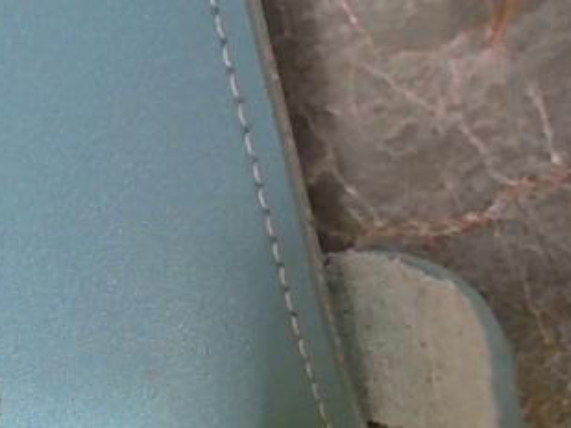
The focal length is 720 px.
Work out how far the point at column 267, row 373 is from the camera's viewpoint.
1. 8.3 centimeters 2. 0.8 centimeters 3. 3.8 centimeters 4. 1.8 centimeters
1
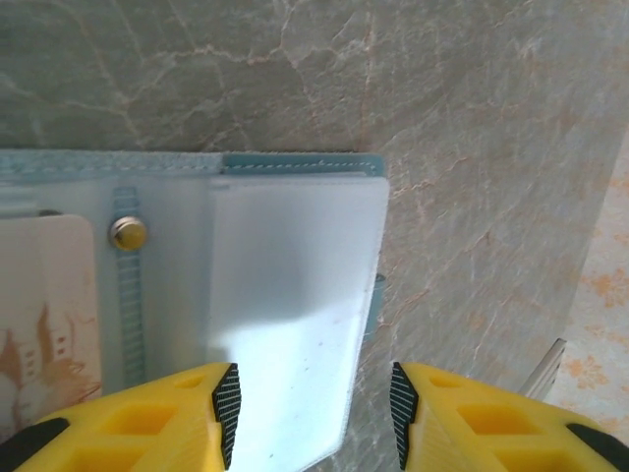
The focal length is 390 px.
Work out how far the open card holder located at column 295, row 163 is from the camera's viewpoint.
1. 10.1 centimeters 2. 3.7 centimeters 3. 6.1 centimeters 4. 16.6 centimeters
1
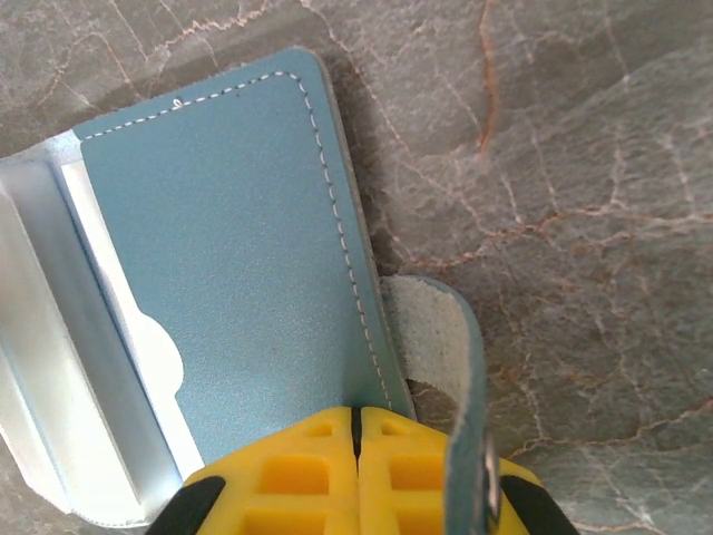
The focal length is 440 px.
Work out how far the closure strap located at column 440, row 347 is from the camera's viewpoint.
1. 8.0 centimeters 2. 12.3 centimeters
1
